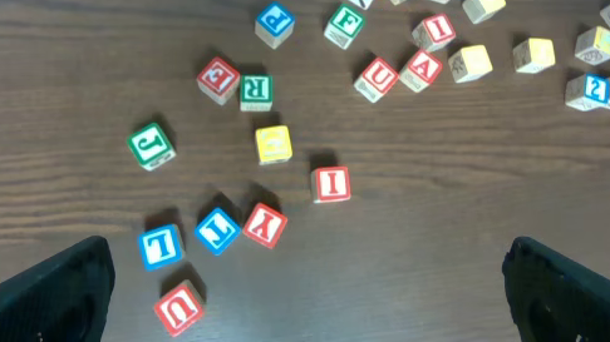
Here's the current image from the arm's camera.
distance gripper fingertips→the yellow block at (272, 139)?
[A] 287 millimeters [B] 173 millimeters [C] 104 millimeters
-> [A] 287 millimeters
